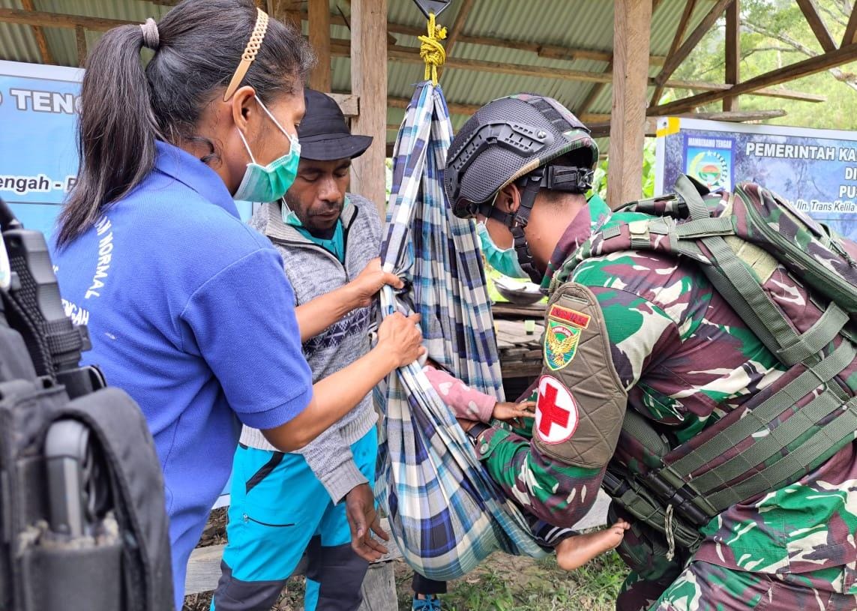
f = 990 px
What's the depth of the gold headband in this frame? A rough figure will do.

approximately 1.4 m

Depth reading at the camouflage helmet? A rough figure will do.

approximately 1.8 m

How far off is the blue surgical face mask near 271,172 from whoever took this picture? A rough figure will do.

approximately 1.6 m

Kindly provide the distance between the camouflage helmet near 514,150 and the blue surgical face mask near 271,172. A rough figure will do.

approximately 0.5 m

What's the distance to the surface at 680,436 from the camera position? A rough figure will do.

approximately 1.6 m

